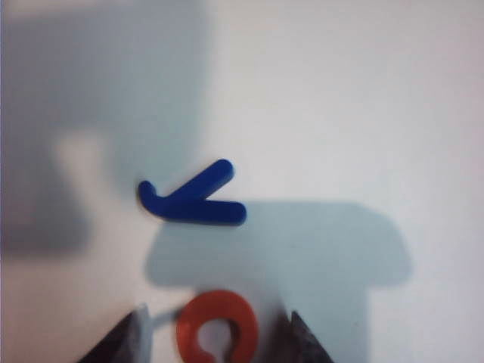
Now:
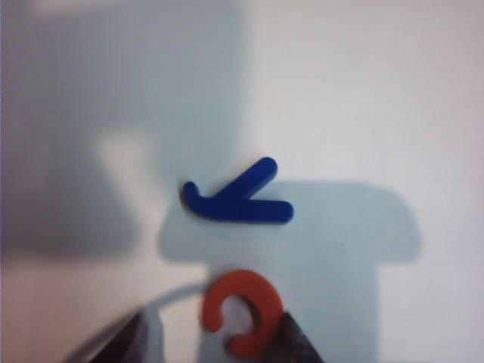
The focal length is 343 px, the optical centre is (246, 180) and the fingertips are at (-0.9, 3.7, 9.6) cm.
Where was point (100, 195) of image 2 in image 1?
[55, 193]
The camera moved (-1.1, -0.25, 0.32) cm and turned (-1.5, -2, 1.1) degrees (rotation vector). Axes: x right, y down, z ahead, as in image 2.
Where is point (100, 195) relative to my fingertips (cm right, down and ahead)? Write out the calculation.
Match in image 1: (55, 193)
Lens distortion: small
Corrected for the turn = (55, 193) rotated by (1.5, 2, -1.1) degrees = (71, 187)
Parallax in x = 71 − 100 = -29 px
Pixels from centre = 71 − 246 = -175 px
Depth = (focal length × move right − pixels from centre × move ahead) ÷ parallax = (343 × (-1.1) − (-175) × 0.32) ÷ (-29) = (-377.3 − (-56)) ÷ (-29) = -321.3 ÷ (-29) = 11.1 cm
Right of the camera = (x − centre x) × depth ÷ focal length = (100 − 246) × 11.1 ÷ 343 = -4.7 cm
Down from the camera = (y − centre y) × depth ÷ focal length = (195 − 180) × 11.1 ÷ 343 = 0.5 cm
Offset = (right, down, depth) − fingertips = (-4.7, 0.5, 11.1) − (-0.9, 3.7, 9.6) = (-3.8, -3.2, 1.5) cm
Is that point where the fingertips would close? no
